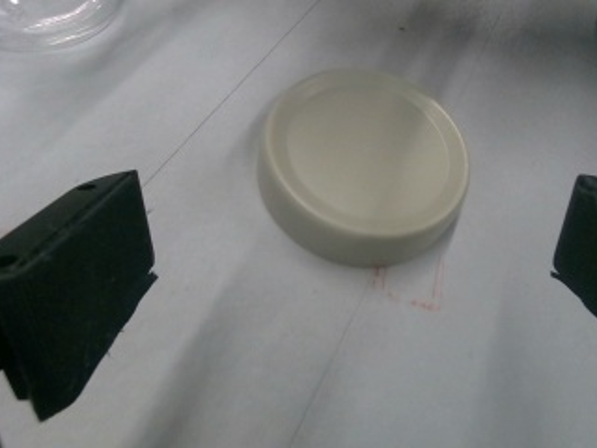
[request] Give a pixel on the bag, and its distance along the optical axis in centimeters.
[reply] This photo doesn't show any bag.
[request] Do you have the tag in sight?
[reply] No
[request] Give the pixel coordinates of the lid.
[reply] (364, 165)
